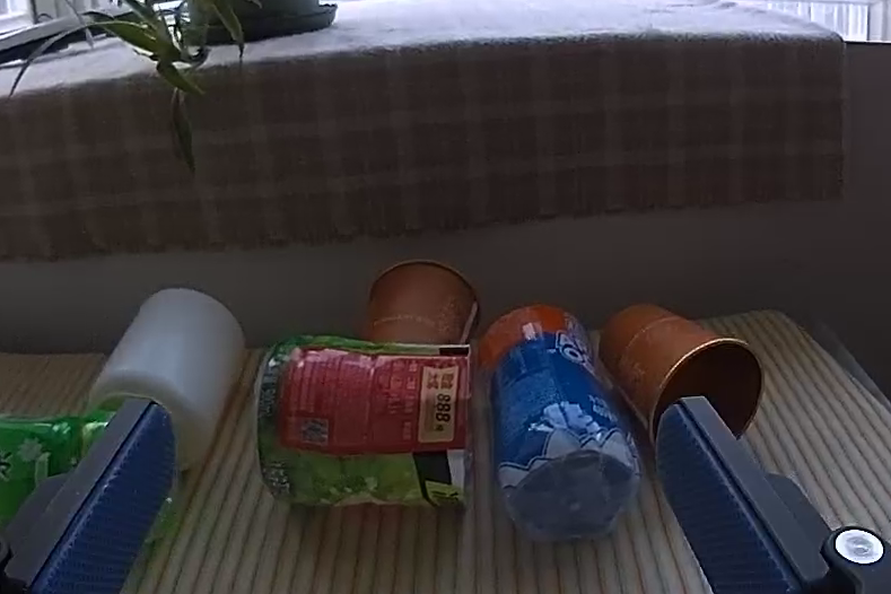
Looking at this photo, what's the depth of the blue bottle at (560, 443), in inches? A rough figure will do. Tell me briefly.
About 11 inches from the camera.
Looking at this photo, what's the depth of the red-labelled bottle at (368, 420), in inches? A rough figure will do. Tell me briefly.
About 11 inches from the camera.
Length of the straight line joining the blue bottle at (560, 443) and the red-labelled bottle at (368, 420), in inches? A rough figure will do. Tell me briefly.
About 3 inches apart.
narrower than 6 inches, the blue bottle at (560, 443)? True or false?
true
